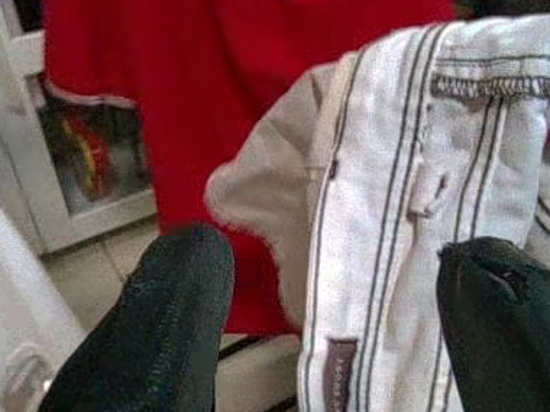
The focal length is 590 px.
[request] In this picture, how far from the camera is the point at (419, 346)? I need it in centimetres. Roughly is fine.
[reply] Around 25 cm
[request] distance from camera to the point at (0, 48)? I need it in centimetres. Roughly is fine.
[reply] Around 91 cm
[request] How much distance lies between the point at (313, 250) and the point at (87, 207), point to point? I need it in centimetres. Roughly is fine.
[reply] Around 101 cm
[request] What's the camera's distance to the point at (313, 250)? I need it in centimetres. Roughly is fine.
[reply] Around 27 cm
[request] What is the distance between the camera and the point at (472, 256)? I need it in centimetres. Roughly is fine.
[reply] Around 9 cm
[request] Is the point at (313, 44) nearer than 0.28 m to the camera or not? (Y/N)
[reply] N
